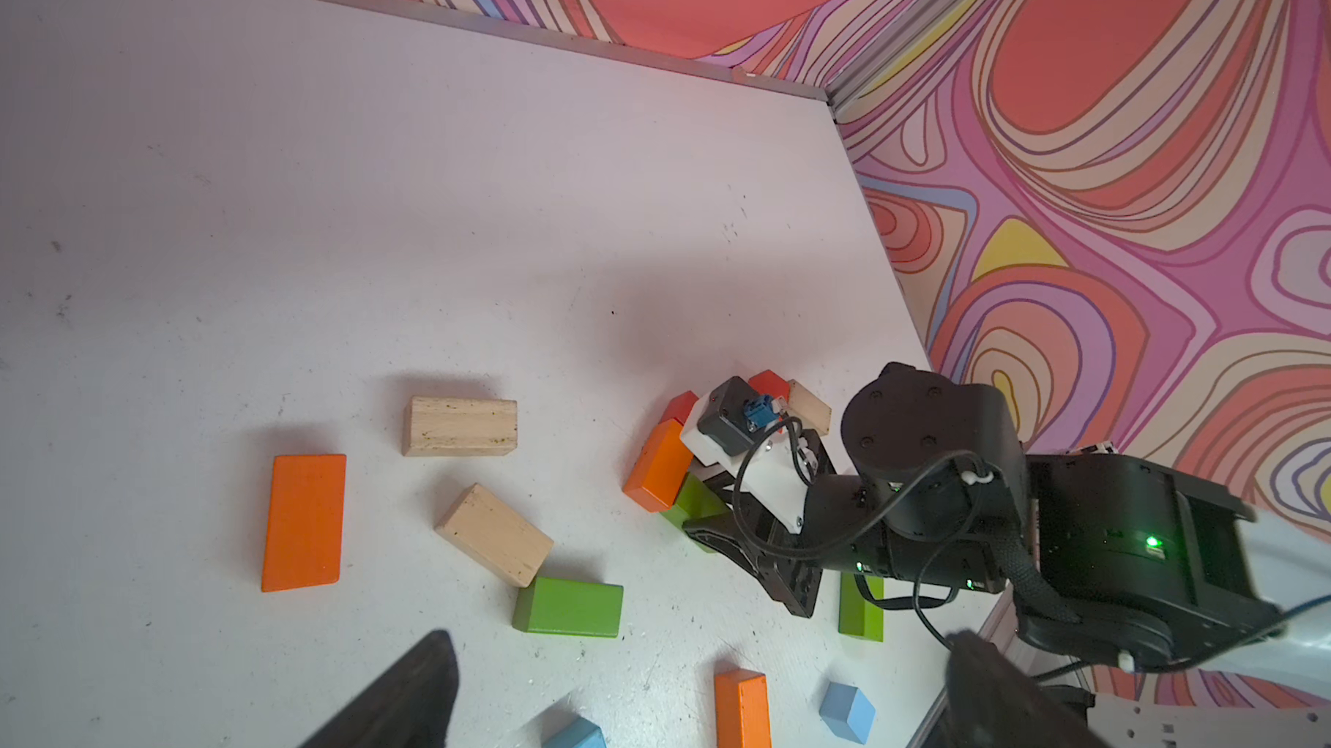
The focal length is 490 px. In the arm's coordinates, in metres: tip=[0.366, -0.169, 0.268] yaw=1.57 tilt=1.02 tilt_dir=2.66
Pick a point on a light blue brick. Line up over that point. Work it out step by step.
Light blue brick: pixel (849, 714)
Spot straight below the gripper: (434, 615)
Error right in the image ~ 0.323 m
Error up in the image ~ -0.079 m
Image right, in the arm's axes = (cos(yaw), sin(yaw)) = (cos(1.57), sin(1.57)) = (0.001, 1.000)
Image up, in the arm's axes = (-sin(yaw), cos(yaw)) = (-1.000, 0.001)
Move = error right * image right + error up * image up = 0.323 * (0.001, 1.000) + (-0.079) * (-1.000, 0.001) = (0.079, 0.323) m
Goal = tip + move = (0.366, -0.169) + (0.079, 0.323) = (0.445, 0.154) m
Distance to move = sqrt(0.079**2 + 0.323**2) = 0.333 m
Lined up already (within 0.02 m)? 0.333 >= 0.02, so no
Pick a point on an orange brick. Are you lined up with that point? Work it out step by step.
Orange brick: pixel (307, 476)
Spot straight below the gripper: (434, 615)
Error right in the image ~ -0.074 m
Error up in the image ~ 0.062 m
Image right, in the arm's axes = (cos(yaw), sin(yaw)) = (cos(1.57), sin(1.57)) = (0.001, 1.000)
Image up, in the arm's axes = (-sin(yaw), cos(yaw)) = (-1.000, 0.001)
Move = error right * image right + error up * image up = -0.074 * (0.001, 1.000) + 0.062 * (-1.000, 0.001) = (-0.062, -0.074) m
Goal = tip + move = (0.366, -0.169) + (-0.062, -0.074) = (0.304, -0.243) m
Distance to move = sqrt((-0.062)**2 + (-0.074)**2) = 0.097 m
Lined up (within 0.02 m)? 0.097 >= 0.02, so no
